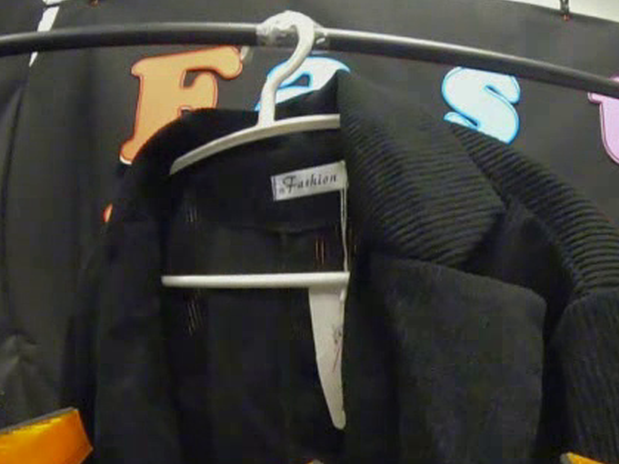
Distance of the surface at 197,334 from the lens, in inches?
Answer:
around 11.9 inches
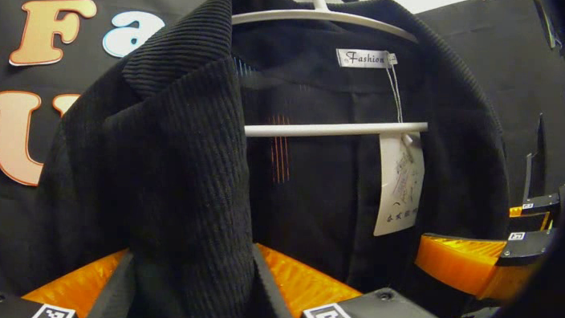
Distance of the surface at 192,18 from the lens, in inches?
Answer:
around 4.5 inches
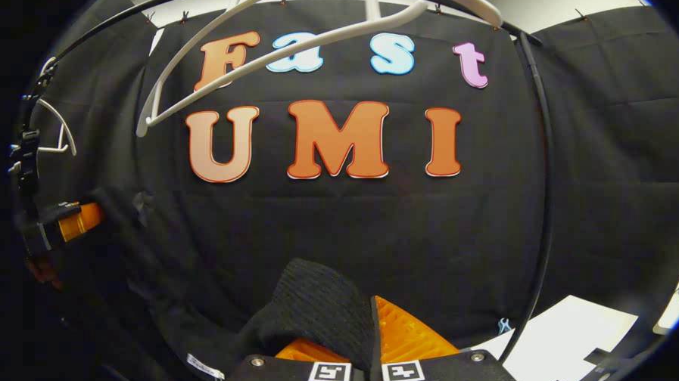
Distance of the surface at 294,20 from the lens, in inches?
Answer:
around 32.4 inches
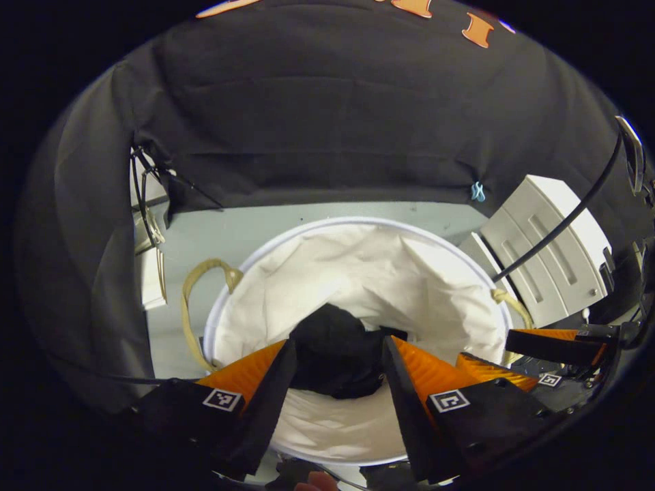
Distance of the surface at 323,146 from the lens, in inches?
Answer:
around 27.7 inches
